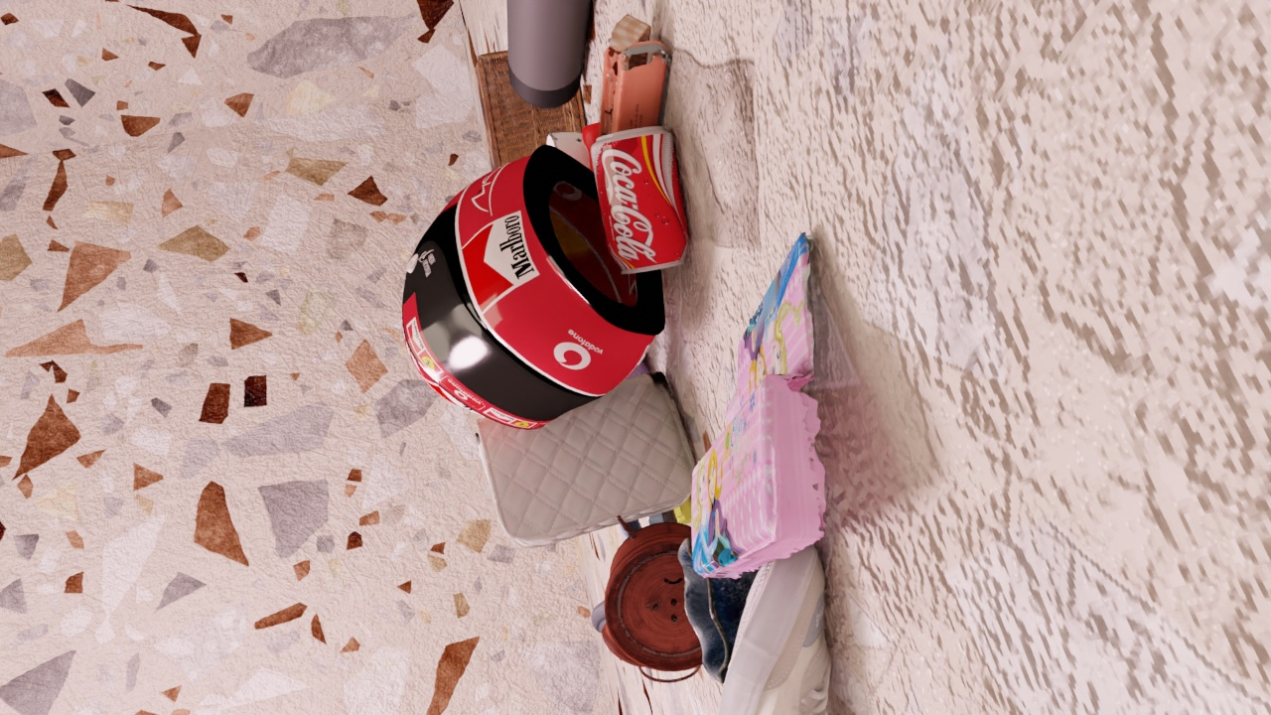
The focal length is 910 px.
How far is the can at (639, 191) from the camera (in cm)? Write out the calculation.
Opposite edges: (628, 129), (652, 271)
Real size ≈ 11.1 cm
Size in the image = sqrt((652 - 628)^2 + (271 - 129)^2) = 144 px
Depth = focal length * real size / size in the image = 910 * 11.1 / 144 = 70.1 cm
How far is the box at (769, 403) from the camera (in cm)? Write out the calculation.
Opposite edges: (798, 239), (796, 552)
Real size ≈ 18.5 cm
Size in the image = sqrt((798 - 796)^2 + (552 - 239)^2) = 313 px
Depth = focal length * real size / size in the image = 910 * 18.5 / 313 = 53.8 cm
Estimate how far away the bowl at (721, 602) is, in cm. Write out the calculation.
Opposite edges: (750, 572), (718, 681)
Real size ≈ 8.8 cm
Size in the image = sqrt((750 - 718)^2 + (681 - 572)^2) = 114 px
Depth = focal length * real size / size in the image = 910 * 8.8 / 114 = 70.2 cm
